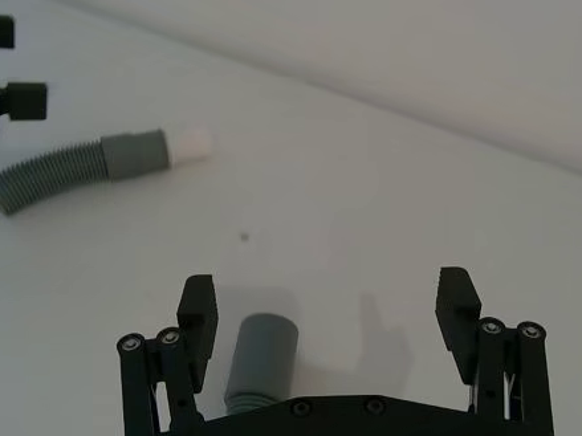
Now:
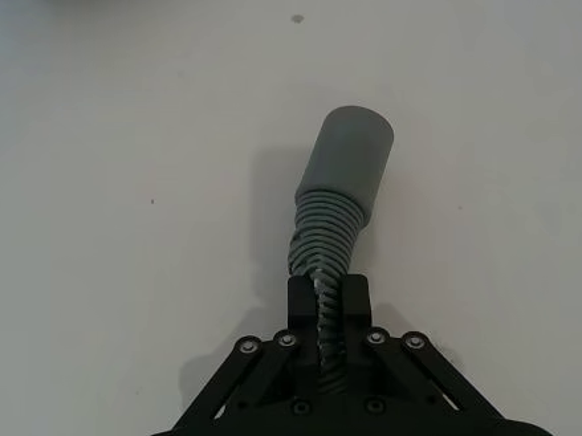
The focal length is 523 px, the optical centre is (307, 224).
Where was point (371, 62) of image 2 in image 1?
[306, 269]
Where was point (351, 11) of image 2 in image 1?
[286, 223]
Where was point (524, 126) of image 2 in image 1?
[438, 319]
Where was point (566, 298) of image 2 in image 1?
out of view
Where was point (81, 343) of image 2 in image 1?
out of view
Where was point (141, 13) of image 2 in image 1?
[100, 234]
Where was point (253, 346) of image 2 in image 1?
on the gripper
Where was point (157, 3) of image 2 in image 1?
[114, 223]
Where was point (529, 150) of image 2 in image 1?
[444, 341]
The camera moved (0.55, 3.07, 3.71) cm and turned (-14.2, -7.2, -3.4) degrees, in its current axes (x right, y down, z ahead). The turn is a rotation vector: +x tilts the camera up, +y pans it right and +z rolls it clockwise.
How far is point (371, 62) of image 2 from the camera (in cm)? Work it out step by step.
In image 1: (306, 269)
Lens distortion: small
With the camera's turn undone = (306, 269) rotated by (14.2, 7.2, 3.4) degrees = (374, 140)
Disparity in y = 140 − 62 = 78 px
Pixels from centre = 140 − 224 = -84 px
Depth = (focal length × move down − pixels from centre × move ahead) ÷ disparity = (523 × 3.07 − (-84) × 3.71) ÷ 78 = (1605.61 − (-311.64)) ÷ 78 = 1917.25 ÷ 78 = 24.6 cm
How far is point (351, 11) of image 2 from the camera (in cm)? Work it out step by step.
In image 1: (286, 223)
Lens distortion: small
With the camera's turn undone = (286, 223) rotated by (14.2, 7.2, 3.4) degrees = (357, 91)
Disparity in y = 91 − 11 = 80 px
Pixels from centre = 91 − 224 = -133 px
Depth = (focal length × move down − pixels from centre × move ahead) ÷ disparity = (523 × 3.07 − (-133) × 3.71) ÷ 80 = (1605.61 − (-493.43)) ÷ 80 = 2099.04 ÷ 80 = 26.2 cm
